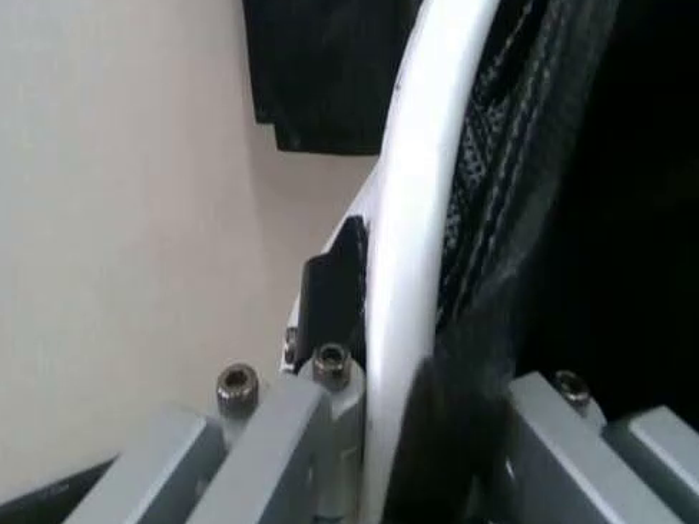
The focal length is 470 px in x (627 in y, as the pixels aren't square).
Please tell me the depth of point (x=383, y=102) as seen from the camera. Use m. 0.367
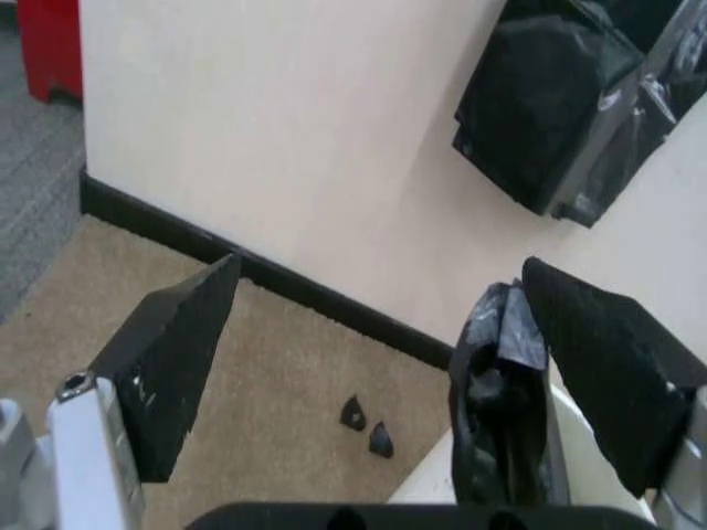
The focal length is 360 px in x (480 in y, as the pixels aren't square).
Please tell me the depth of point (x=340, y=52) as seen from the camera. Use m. 0.440
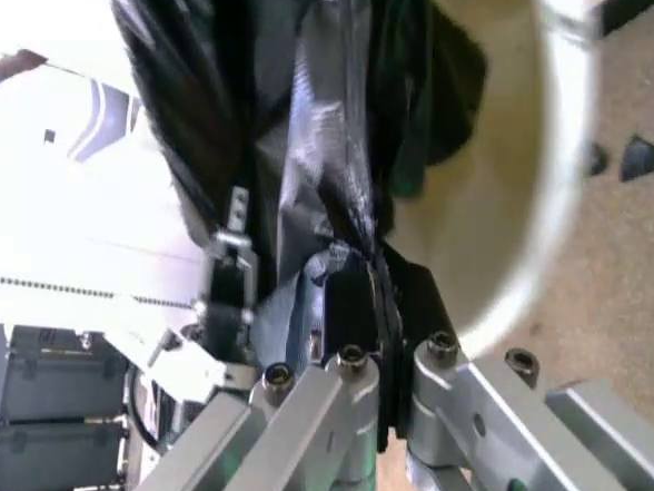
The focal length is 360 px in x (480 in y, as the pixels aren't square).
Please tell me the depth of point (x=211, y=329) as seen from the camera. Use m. 0.233
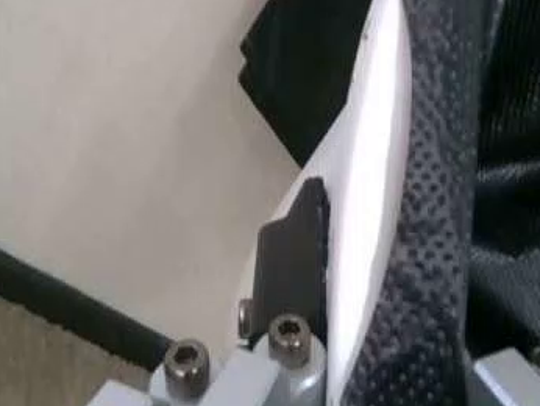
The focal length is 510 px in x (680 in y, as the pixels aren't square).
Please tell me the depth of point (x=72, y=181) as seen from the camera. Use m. 0.474
